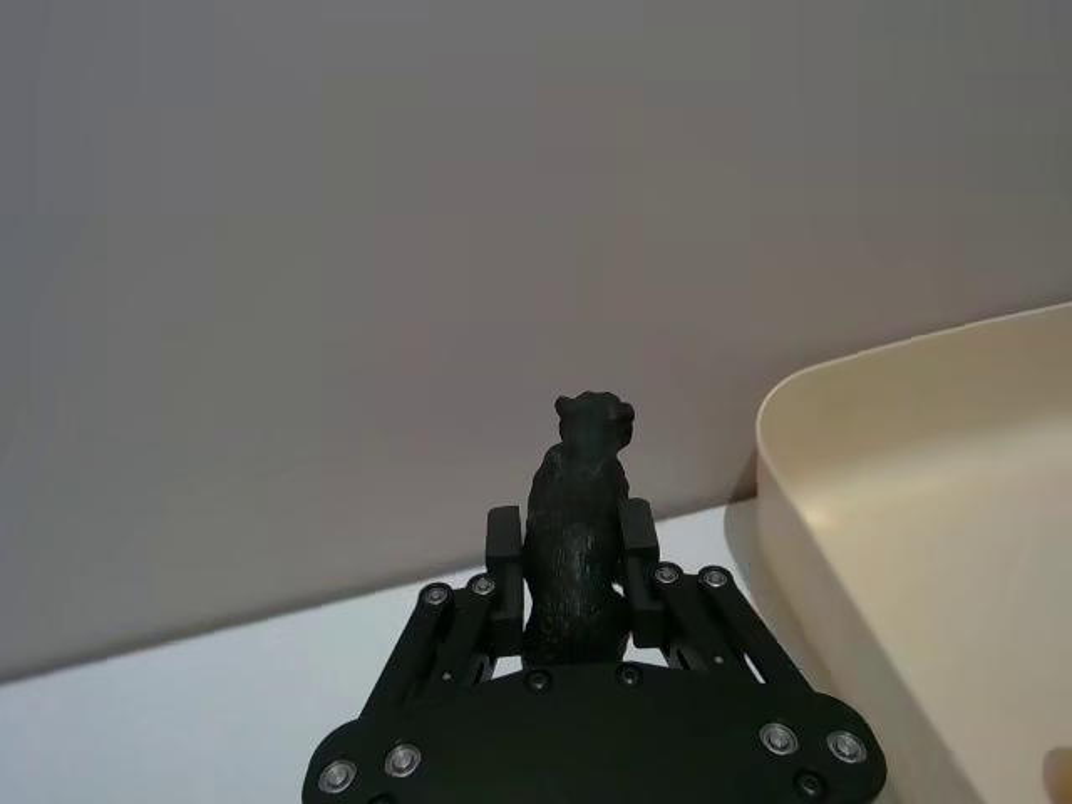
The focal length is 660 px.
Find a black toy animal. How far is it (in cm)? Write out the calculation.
Position in the image: (578, 528)
Edge pixels: (527, 529), (620, 531)
Span in pixels = sqrt((620 - 527)**2 + (531 - 529)**2) = 93 px
Real span ~ 2.3 cm
Depth = focal length * real span / span in pixels = 660 * 2.3 / 93 = 16.3 cm
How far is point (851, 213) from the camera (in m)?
0.267
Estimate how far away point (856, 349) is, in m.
0.312
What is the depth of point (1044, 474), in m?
0.334
